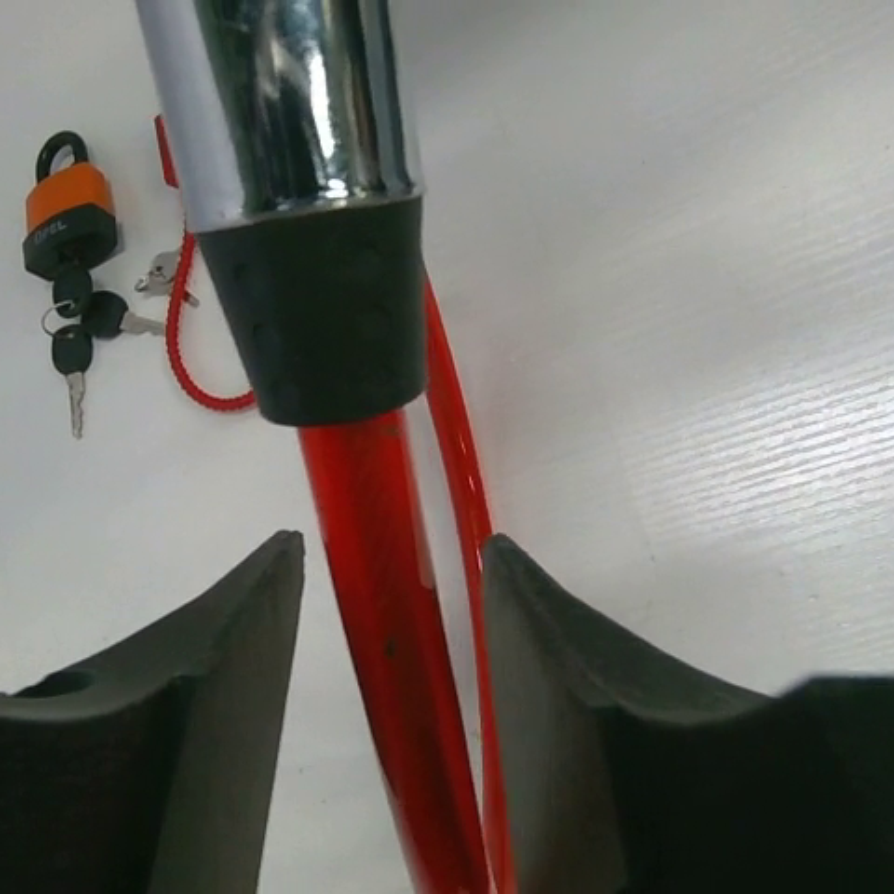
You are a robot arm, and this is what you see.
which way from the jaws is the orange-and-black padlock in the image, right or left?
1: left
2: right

1

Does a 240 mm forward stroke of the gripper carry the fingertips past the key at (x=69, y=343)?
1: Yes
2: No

1

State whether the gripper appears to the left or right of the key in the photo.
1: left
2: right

2

